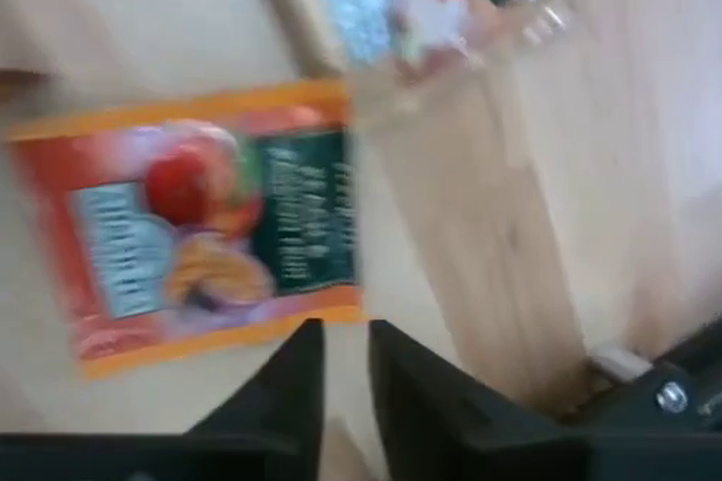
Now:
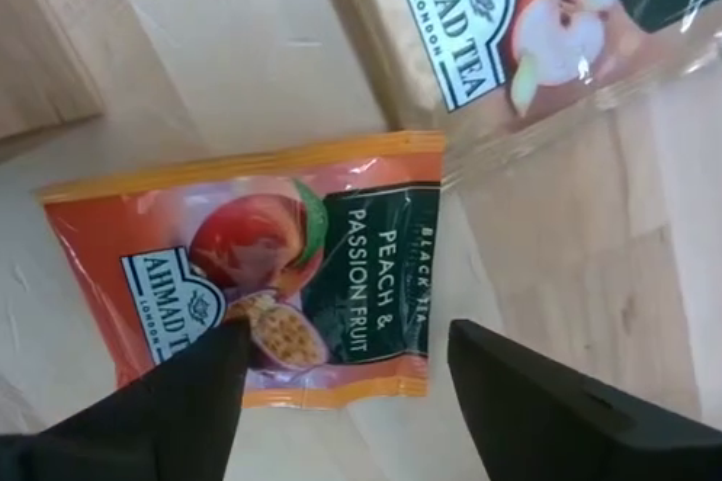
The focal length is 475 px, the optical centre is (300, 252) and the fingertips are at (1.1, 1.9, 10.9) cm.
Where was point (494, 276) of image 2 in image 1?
[406, 210]
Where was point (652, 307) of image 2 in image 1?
[530, 231]
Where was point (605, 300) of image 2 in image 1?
[493, 225]
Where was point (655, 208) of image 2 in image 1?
[522, 149]
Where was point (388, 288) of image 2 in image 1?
[320, 221]
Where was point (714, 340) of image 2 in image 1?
[579, 256]
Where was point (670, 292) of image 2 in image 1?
[542, 218]
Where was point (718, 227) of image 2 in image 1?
[569, 163]
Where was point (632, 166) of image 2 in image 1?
[503, 116]
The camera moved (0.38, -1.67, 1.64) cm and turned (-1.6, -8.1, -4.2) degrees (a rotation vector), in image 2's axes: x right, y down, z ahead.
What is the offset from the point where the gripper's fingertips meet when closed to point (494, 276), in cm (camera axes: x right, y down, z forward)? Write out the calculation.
Match in image 1: (406, 210)
Lens distortion: small
Corrected for the turn = (406, 210) rotated by (1.6, 8.1, 4.2) degrees = (483, 205)
Shift in y = 205 - 276 = -71 px
Pixels from centre = 205 - 252 = -47 px
Depth = (focal length * move down - pixels from centre * move ahead) / shift = (475 * (-1.67) - (-47) * 1.64) / (-71) = (-793.25 - (-77.08)) / (-71) = -716.17 / (-71) = 10.1 cm
Right of the camera = (x - centre x) * depth / focal length = (494 - 300) * 10.1 / 475 = 4.1 cm
Down from the camera = (y - centre y) * depth / focal length = (276 - 252) * 10.1 / 475 = 0.5 cm
From the fingertips = (right, down, depth) - fingertips = (4.1, 0.5, 10.1) - (1.1, 1.9, 10.9) = (3.0, -1.4, -0.8) cm
Between the fingers? maybe
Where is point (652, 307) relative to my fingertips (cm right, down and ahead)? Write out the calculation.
Match in image 1: (530, 231)
Lens distortion: small
Corrected for the turn = (530, 231) rotated by (1.6, 8.1, 4.2) degrees = (621, 236)
Shift in y = 236 - 307 = -71 px
Pixels from centre = 236 - 252 = -16 px
Depth = (focal length * move down - pixels from centre * move ahead) / shift = (475 * (-1.67) - (-16) * 1.64) / (-71) = (-793.25 - (-26.24)) / (-71) = -767.01 / (-71) = 10.8 cm
Right of the camera = (x - centre x) * depth / focal length = (652 - 300) * 10.8 / 475 = 8.0 cm
Down from the camera = (y - centre y) * depth / focal length = (307 - 252) * 10.8 / 475 = 1.3 cm
From the fingertips = (right, down, depth) - fingertips = (8.0, 1.3, 10.8) - (1.1, 1.9, 10.9) = (6.9, -0.6, -0.1) cm
Between the fingers? no
